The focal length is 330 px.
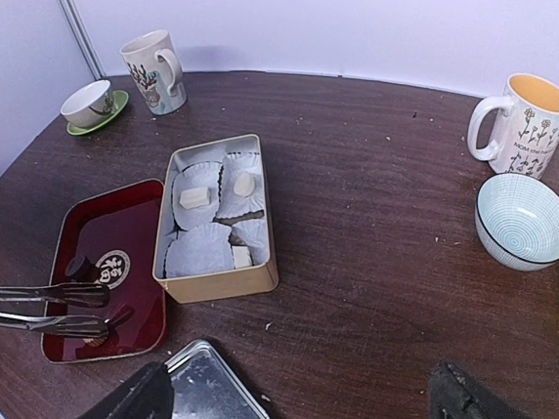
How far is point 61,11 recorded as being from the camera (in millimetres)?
647

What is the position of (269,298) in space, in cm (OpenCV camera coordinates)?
(-1.0, 8.7, 31.6)

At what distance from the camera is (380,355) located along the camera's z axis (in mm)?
262

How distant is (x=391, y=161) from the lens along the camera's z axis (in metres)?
0.41

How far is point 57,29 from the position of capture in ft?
2.15

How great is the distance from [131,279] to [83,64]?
2.504 feet

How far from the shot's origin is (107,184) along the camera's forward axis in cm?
47.3

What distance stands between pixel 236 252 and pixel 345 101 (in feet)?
1.07

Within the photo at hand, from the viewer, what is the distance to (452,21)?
42.8 cm

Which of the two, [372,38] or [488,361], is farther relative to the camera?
[372,38]

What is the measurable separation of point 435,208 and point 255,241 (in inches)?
8.13

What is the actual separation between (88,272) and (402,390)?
1.209ft

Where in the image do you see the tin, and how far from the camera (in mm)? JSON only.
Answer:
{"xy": [215, 286], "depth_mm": 303}

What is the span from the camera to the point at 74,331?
0.27 meters

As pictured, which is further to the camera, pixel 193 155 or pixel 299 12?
pixel 299 12

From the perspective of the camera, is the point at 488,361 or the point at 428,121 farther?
the point at 428,121

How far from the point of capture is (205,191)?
1.300 ft

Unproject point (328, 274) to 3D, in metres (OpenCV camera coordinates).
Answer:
(0.049, 0.065, 0.323)
